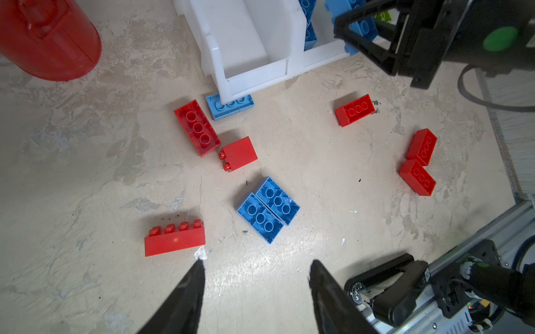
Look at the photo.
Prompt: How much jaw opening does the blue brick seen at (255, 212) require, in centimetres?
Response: 3.2

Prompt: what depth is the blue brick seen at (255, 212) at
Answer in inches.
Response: 9.9

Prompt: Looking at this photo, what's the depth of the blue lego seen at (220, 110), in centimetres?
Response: 26.5

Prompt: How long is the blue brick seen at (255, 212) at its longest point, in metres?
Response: 0.064

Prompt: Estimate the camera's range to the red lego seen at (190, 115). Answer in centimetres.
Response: 24.5

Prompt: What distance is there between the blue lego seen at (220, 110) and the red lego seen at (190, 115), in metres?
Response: 0.042

